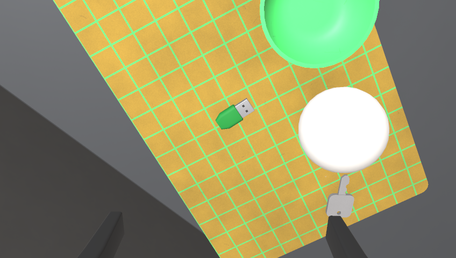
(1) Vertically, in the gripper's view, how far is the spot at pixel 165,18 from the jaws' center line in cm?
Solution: up by 7.1 cm
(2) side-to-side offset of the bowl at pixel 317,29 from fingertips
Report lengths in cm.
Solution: right by 7.0 cm
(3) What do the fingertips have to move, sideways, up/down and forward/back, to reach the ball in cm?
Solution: right by 8.0 cm; up by 0.1 cm; forward by 10.4 cm
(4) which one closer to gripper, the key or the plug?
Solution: the plug
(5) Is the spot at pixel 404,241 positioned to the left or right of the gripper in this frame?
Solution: right
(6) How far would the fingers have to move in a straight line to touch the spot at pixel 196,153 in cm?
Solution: 16.7 cm
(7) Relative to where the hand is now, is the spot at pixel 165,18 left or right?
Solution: left
